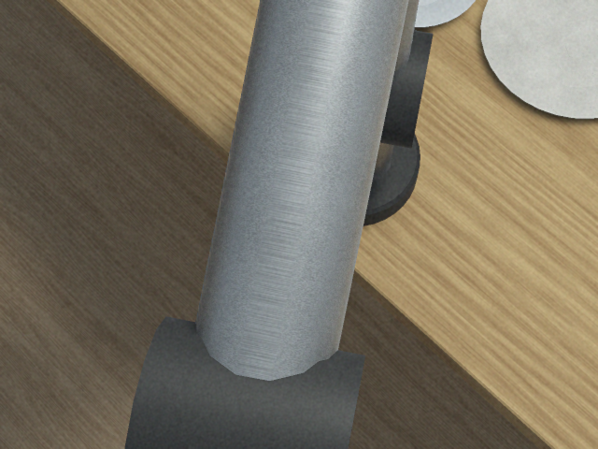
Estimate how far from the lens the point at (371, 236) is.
1.26 m
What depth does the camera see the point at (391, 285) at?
1.24 m
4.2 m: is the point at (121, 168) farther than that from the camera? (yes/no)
no
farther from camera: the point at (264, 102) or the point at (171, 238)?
the point at (171, 238)
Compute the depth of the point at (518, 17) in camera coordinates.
1.37 m
